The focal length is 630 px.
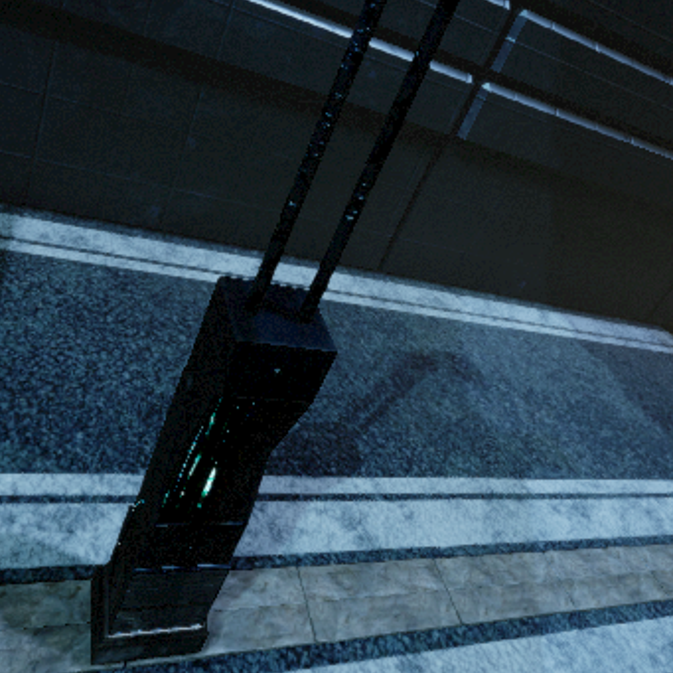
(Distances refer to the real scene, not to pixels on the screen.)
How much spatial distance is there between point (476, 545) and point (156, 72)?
5699 millimetres

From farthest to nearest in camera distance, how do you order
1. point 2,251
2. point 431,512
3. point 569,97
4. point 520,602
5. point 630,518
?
point 569,97 > point 630,518 > point 2,251 > point 431,512 > point 520,602

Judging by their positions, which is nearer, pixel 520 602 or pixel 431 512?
pixel 520 602

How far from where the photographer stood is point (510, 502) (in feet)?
21.3

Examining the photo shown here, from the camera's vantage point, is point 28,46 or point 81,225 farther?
point 81,225

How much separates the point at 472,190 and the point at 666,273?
4823 mm

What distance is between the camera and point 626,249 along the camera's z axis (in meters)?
10.5

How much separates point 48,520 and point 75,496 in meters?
0.25

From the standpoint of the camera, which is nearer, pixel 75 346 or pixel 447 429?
pixel 75 346

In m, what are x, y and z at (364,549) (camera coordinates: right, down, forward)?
(0.23, 1.69, 5.37)

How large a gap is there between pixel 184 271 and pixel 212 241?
917 millimetres

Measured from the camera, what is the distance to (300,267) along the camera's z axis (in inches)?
337

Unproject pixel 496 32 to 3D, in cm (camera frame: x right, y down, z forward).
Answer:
(190, -361, 708)

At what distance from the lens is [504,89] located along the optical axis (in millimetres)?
7686

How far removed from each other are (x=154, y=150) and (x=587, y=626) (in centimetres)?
639

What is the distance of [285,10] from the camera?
6.28 metres

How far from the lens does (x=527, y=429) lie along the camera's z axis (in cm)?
763

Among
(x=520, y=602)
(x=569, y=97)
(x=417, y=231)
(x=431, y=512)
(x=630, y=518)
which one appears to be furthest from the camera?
(x=417, y=231)

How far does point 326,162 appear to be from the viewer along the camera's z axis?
781 cm

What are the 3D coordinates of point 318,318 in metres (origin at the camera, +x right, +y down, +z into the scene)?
(-0.08, -0.10, 2.95)

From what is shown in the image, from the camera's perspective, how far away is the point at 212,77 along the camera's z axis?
671 cm

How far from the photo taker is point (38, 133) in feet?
21.6

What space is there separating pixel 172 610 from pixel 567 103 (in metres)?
7.49
